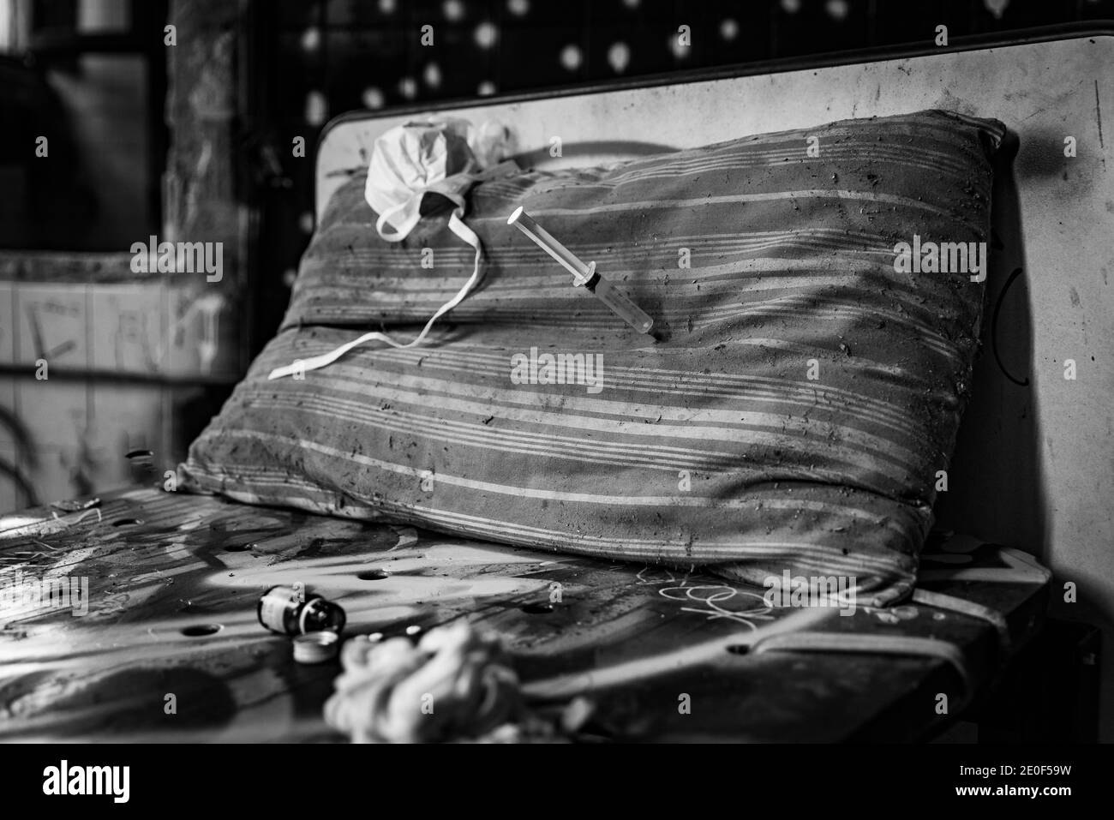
Q1. Tell me the depth offset from pixel (708, 560) to the white string @ (386, 338). Reply in plain English.
A1. 17.9 centimetres.

Q2. Which is closer to the camera if you compare pixel (211, 493) and the dirty pillow @ (622, 412)? Reply in plain English.
A2. Closer: the dirty pillow @ (622, 412)

Q3. Between pixel (700, 83) and pixel (712, 165), which is further from where the shot was taken? Reply in plain English.
A3. Farther: pixel (700, 83)

Q4. What's the z-distance of the syringe from the camera? Reply in plain English.
A4. Approximately 90.3 centimetres.

